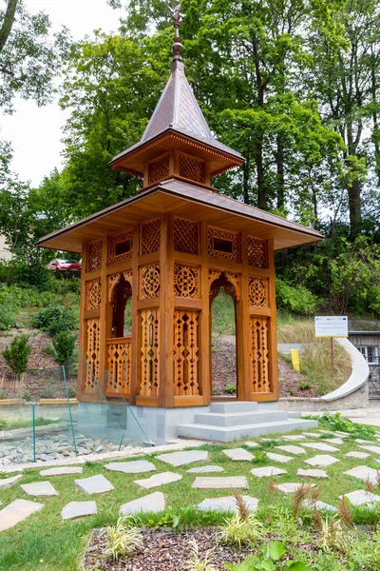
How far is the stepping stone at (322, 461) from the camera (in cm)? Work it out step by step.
Edge pixels: (304, 460), (339, 460)
True size ≈ 38.3 cm
Size in the image = 339 - 304 = 35 px
Focal length ≈ 460 px
Depth = focal length · true size / size in the image = 460 · 38.3 / 35 = 503.4 cm
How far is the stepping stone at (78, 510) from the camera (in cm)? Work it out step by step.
Edge pixels: (60, 513), (96, 505)
True size ≈ 26.5 cm
Size in the image = √((96 - 60)² + (513 - 505)²) = 37 px
Depth = focal length · true size / size in the image = 460 · 26.5 / 37 = 329.5 cm
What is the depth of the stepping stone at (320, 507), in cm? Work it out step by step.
Edge pixels: (303, 502), (337, 510)
True size ≈ 25.5 cm
Size in the image = √((337 - 303)² + (510 - 502)²) = 35 px
Depth = focal length · true size / size in the image = 460 · 25.5 / 35 = 335.1 cm
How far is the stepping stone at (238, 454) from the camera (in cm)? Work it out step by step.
Edge pixels: (224, 454), (253, 454)
True size ≈ 32.3 cm
Size in the image = 253 - 224 = 29 px
Depth = focal length · true size / size in the image = 460 · 32.3 / 29 = 512.3 cm
